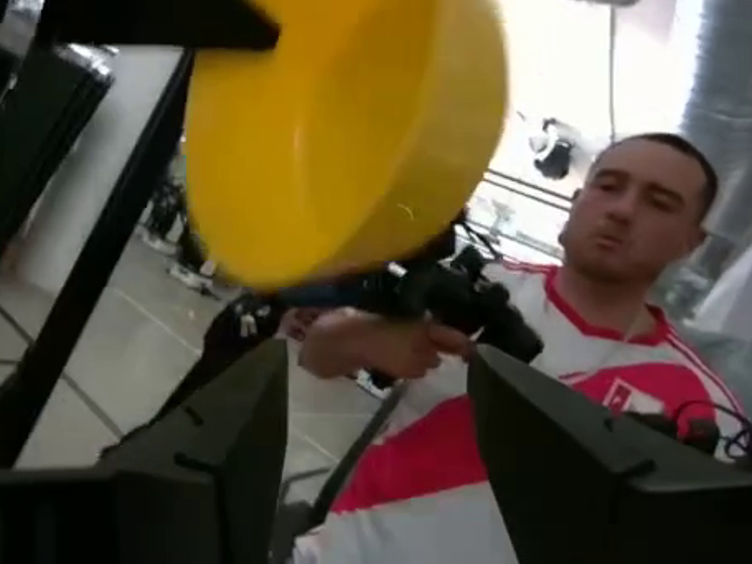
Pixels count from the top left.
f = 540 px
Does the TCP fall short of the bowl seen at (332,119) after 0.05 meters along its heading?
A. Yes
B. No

A

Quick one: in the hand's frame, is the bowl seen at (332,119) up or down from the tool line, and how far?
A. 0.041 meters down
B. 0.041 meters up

B

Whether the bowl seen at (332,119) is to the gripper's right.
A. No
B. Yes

A

